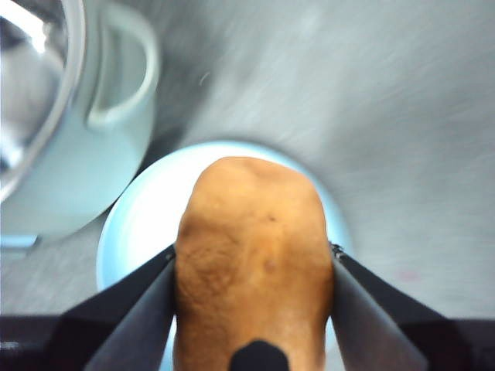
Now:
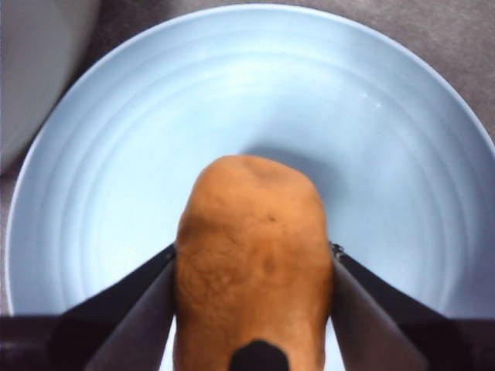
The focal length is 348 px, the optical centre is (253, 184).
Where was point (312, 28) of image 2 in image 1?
[259, 150]
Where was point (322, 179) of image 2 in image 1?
hidden
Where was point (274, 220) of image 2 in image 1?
moved
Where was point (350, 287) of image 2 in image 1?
on the gripper
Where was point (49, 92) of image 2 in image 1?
[132, 174]
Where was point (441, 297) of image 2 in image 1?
hidden
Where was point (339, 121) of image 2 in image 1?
hidden
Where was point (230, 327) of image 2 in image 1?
moved
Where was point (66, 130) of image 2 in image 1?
[137, 192]
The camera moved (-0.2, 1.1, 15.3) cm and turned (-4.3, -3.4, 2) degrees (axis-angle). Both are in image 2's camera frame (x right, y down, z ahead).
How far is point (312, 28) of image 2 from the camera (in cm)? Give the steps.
Same point in image 1: (259, 150)
Lens distortion: small
With the camera's turn undone = (259, 150) rotated by (4.3, 3.4, -2) degrees = (278, 123)
Parallax in y = 123 - 28 = 95 px
Pixels from centre = 123 - 184 = -61 px
Depth = (focal length * move down - pixels from centre * move ahead) / parallax = (348 * 1.1 - (-61) * 15.3) / 95 = (382.8 - (-933.3)) / 95 = 1316.1 / 95 = 13.9 cm
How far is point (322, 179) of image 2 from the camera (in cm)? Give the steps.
Same point in image 1: hidden, so can't triangulate
Depth ≈ 15.3 cm
